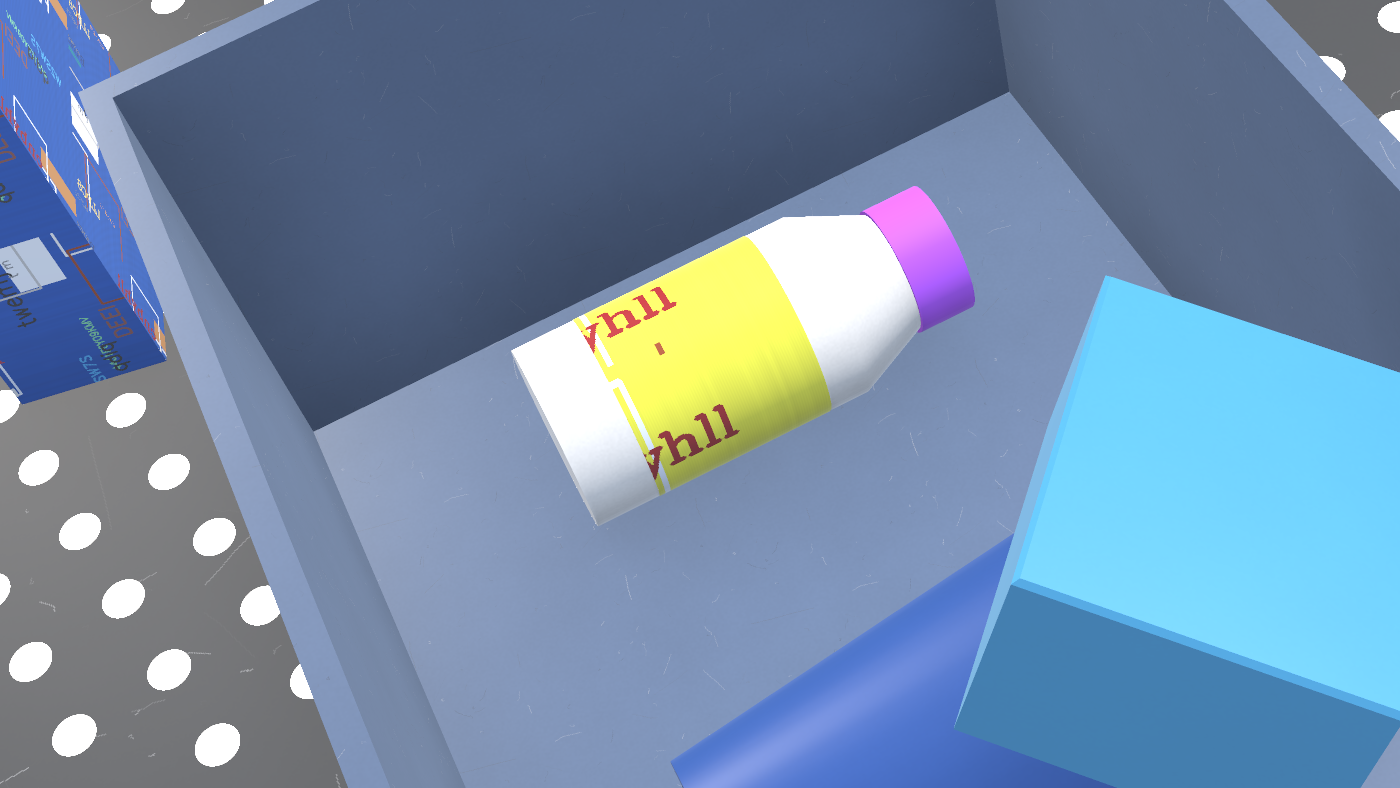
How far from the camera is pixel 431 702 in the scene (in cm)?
50.1

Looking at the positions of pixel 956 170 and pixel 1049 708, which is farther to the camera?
pixel 956 170

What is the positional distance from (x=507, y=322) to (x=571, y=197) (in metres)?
0.039

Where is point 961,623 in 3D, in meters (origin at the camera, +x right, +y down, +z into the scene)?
(0.046, 0.040, 0.406)

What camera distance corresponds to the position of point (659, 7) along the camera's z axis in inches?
19.80

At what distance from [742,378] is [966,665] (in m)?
0.111

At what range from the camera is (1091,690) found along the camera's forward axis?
345 mm

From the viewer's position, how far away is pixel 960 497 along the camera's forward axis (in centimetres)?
50.3

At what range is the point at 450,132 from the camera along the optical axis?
50.4cm

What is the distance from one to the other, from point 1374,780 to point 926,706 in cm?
10.5

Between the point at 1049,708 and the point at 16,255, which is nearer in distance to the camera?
the point at 1049,708

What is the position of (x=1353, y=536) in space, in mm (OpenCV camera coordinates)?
(98, 21, 349)

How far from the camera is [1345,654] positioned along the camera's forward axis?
0.334 metres

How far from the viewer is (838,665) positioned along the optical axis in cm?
41.4

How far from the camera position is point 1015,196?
0.549 meters

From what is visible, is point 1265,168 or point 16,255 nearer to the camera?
point 1265,168

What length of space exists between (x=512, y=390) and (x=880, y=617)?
111 millimetres
